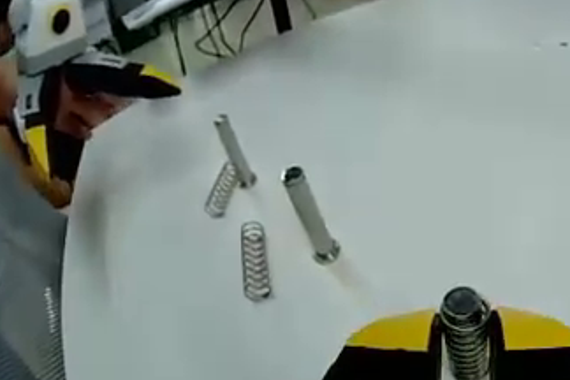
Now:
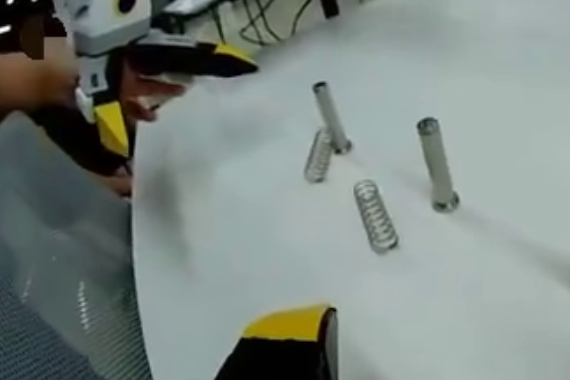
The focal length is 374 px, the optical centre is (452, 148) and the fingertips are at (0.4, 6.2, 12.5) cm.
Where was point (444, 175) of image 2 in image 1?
[318, 225]
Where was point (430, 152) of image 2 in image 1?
[299, 202]
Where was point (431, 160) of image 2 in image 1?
[303, 211]
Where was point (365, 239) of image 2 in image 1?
[242, 285]
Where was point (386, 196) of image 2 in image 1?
[271, 239]
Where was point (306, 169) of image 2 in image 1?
[208, 203]
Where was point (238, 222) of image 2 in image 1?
[146, 253]
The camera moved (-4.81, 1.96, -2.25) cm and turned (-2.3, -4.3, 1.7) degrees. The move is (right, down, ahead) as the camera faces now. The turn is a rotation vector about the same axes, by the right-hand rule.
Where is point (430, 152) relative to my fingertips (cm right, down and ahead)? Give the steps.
In image 1: (299, 202)
Lens distortion: too large to triangulate
Depth ≈ 19.9 cm
Right of the camera = (x - centre x) × depth / focal length = (430 - 452) × 19.9 / 374 = -1.2 cm
Down from the camera = (y - centre y) × depth / focal length = (152 - 148) × 19.9 / 374 = 0.2 cm
Offset = (right, down, depth) - fingertips = (-1.2, 0.2, 19.9) - (0.4, 6.2, 12.5) = (-1.6, -6.0, 7.4) cm
Would closing now pinch that exact spot? no
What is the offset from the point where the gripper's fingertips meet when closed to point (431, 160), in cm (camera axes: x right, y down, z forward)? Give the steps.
In image 1: (303, 211)
Lens distortion: too large to triangulate
Depth ≈ 20.2 cm
Right of the camera = (x - centre x) × depth / focal length = (431 - 452) × 20.2 / 374 = -1.1 cm
Down from the camera = (y - centre y) × depth / focal length = (160 - 148) × 20.2 / 374 = 0.6 cm
Offset = (right, down, depth) - fingertips = (-1.1, 0.6, 20.2) - (0.4, 6.2, 12.5) = (-1.5, -5.6, 7.7) cm
Would closing now pinch that exact spot? no
